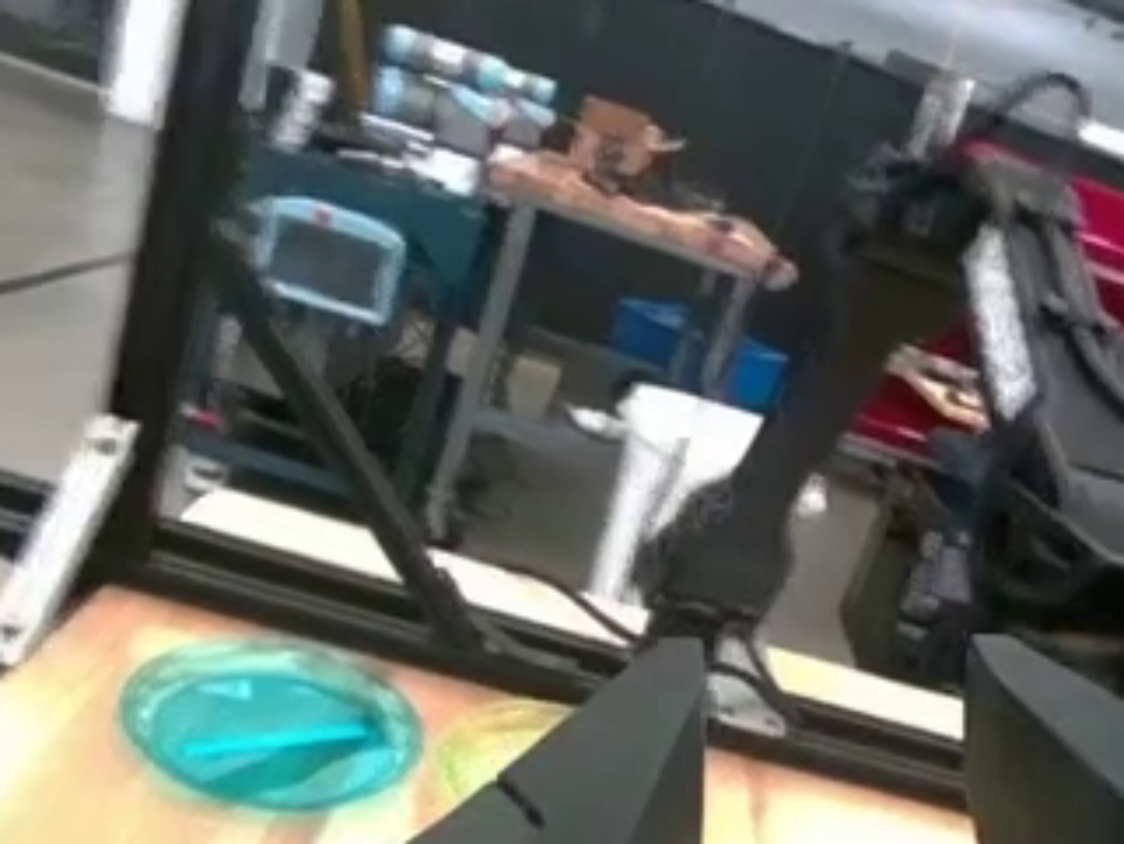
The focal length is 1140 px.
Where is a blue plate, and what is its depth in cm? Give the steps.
Location: (267, 723)
Opposite edges: (124, 726), (418, 726)
Size in the image = 418 − 124 = 294 px
Physical size ≈ 15.0 cm
Depth = focal length × physical size ÷ size in the image = 1140 × 15.0 ÷ 294 = 58.2 cm
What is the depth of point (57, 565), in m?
0.622
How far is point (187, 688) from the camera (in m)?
0.612
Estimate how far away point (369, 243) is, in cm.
251.7
